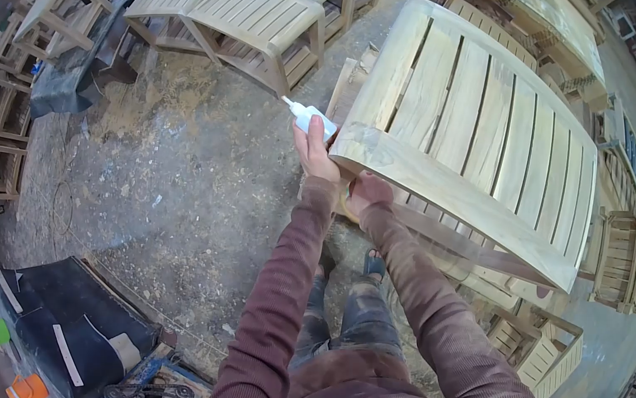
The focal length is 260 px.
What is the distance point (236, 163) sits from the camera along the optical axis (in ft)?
3.893

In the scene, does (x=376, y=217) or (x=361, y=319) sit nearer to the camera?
(x=376, y=217)

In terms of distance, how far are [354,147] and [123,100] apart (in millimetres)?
1680

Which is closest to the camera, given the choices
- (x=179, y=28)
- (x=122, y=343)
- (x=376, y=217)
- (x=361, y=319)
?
(x=376, y=217)

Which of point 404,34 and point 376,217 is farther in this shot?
point 376,217

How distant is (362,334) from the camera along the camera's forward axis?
0.470 meters

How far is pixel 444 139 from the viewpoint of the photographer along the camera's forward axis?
0.271 m

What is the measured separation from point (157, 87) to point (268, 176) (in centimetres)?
90.0

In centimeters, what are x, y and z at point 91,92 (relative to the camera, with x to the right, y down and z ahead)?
(-123.9, -61.9, 90.8)

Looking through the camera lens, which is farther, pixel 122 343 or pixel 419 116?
pixel 122 343

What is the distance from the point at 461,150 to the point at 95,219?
6.048ft

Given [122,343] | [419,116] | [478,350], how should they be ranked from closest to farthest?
[478,350] → [419,116] → [122,343]

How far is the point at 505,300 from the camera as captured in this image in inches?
29.00

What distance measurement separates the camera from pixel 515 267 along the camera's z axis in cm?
40.3

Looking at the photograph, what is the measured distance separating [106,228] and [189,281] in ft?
2.235

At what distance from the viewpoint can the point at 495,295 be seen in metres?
0.733

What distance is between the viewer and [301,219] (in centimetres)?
30.5

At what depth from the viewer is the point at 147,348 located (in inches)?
37.38

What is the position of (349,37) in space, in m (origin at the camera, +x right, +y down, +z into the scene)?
(0.184, -0.917, 1.245)

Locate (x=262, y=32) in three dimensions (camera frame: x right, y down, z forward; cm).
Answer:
(-18.8, -59.1, 75.5)

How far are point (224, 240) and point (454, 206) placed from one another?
3.679 feet

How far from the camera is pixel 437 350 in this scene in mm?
225

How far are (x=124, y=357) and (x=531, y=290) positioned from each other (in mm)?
1800
